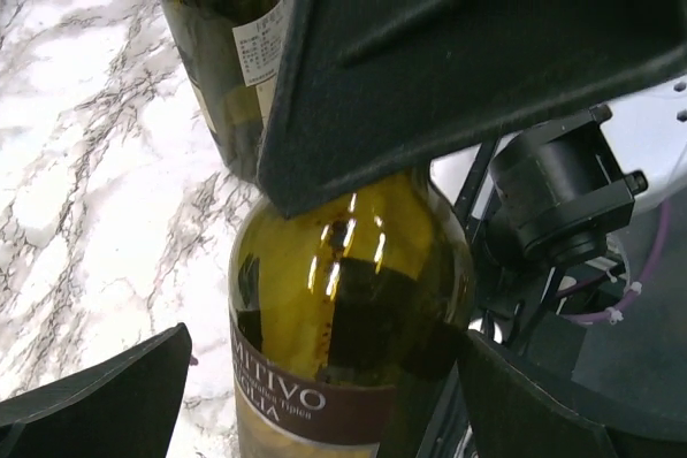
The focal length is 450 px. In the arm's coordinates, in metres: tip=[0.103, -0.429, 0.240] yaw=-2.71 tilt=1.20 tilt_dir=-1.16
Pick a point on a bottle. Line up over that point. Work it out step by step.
Bottle: at (351, 292)
Where the gripper would land: (322, 338)
Gap right in the picture ~ 0.007 m
Gap up in the picture ~ 0.002 m
Picture right, in the arm's axes = (cos(yaw), sin(yaw)) = (cos(-2.71), sin(-2.71)) = (-0.908, -0.418)
Picture up, in the arm's axes = (-sin(yaw), cos(yaw)) = (0.418, -0.908)
Move = gap right * picture right + gap up * picture up = 0.007 * (-0.908, -0.418) + 0.002 * (0.418, -0.908) = (-0.006, -0.005) m
New position = tip + move = (0.103, -0.429) + (-0.006, -0.005) = (0.097, -0.434) m
Distance to move = sqrt((-0.006)**2 + (-0.005)**2) = 0.008 m
Lined up before moving (within 0.02 m)? 0.008 < 0.02, so yes
